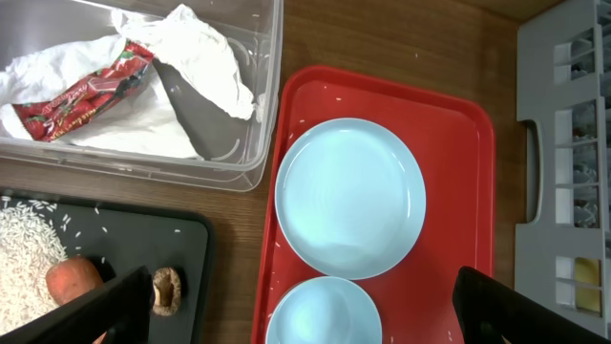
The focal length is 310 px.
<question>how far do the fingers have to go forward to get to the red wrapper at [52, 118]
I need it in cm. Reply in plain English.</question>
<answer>The gripper's remaining advance to be level with the red wrapper at [52, 118] is 19.8 centimeters.</answer>
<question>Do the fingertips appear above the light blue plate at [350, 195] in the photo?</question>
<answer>Nope.</answer>
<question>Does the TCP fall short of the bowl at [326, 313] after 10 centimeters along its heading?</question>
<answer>Yep</answer>
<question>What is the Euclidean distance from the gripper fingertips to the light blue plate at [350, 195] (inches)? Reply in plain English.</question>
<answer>Right now, the light blue plate at [350, 195] is 11.1 inches from the gripper tips.</answer>
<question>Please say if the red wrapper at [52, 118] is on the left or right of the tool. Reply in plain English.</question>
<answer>Relative to my fingers, the red wrapper at [52, 118] is on my left.</answer>
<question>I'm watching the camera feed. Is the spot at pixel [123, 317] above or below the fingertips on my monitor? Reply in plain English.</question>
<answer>In the picture, the spot at pixel [123, 317] is below the fingertips.</answer>
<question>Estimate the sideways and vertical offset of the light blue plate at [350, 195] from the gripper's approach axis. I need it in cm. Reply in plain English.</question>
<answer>In the gripper's own frame, pointing the fingers straight at the light blue plate at [350, 195] calls for a shift of 5.4 centimeters to the right and 11.6 centimeters down.</answer>
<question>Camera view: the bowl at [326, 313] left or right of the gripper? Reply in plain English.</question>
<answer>Relative to my fingers, the bowl at [326, 313] is on my right.</answer>
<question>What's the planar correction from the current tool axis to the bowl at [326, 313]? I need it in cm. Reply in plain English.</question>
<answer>The sideways and vertical offset from the gripper's axis to the bowl at [326, 313] is 2.2 centimeters to the right and 21.8 centimeters down.</answer>
